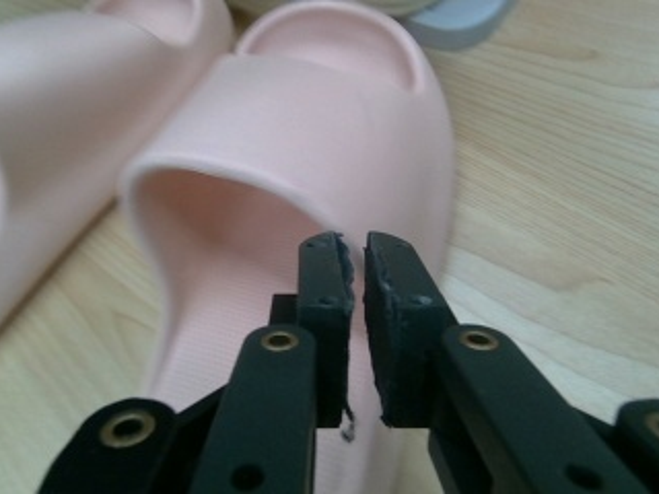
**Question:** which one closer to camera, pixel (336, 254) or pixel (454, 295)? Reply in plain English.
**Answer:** Pixel (336, 254) is closer.

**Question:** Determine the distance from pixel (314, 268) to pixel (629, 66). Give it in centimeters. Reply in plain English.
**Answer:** Best guess: 19.3 centimetres.

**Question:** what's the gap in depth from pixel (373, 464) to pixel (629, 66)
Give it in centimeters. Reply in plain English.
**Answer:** 6.2 centimetres, approximately.

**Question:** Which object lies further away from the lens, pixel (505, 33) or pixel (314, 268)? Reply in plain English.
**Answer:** The farther one is pixel (505, 33).

